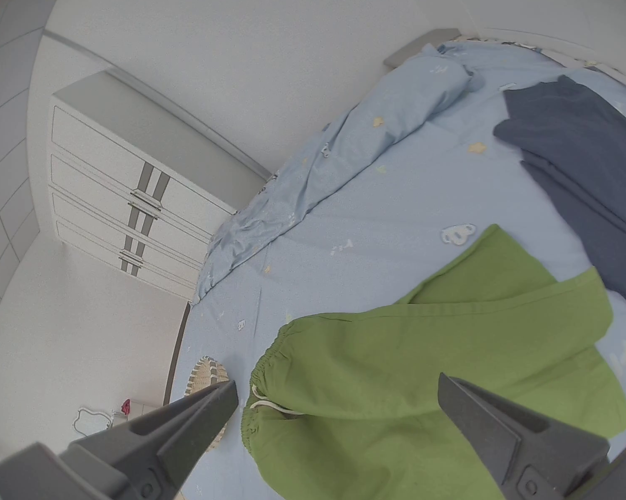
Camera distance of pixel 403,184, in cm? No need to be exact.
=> Looks like 41 cm.
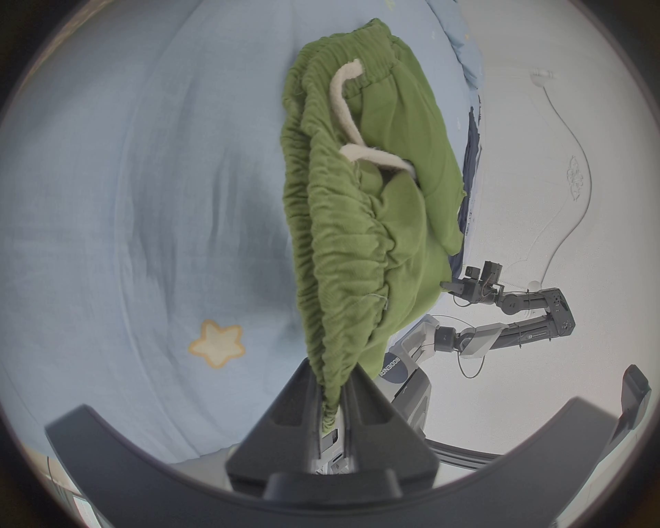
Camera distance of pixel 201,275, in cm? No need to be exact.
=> Looks like 8 cm.
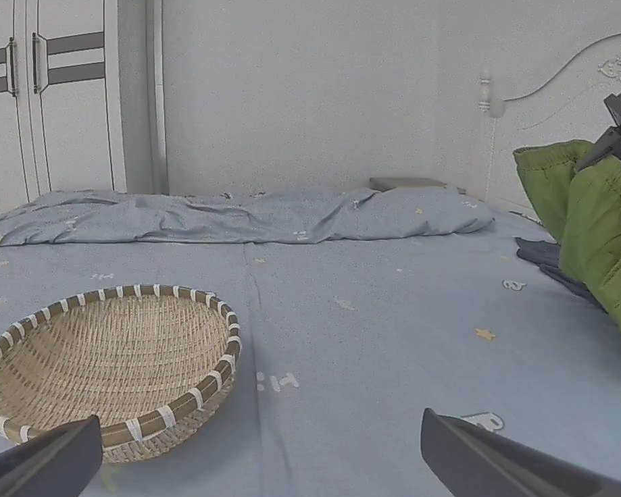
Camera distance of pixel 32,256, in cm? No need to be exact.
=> Looks like 68 cm.
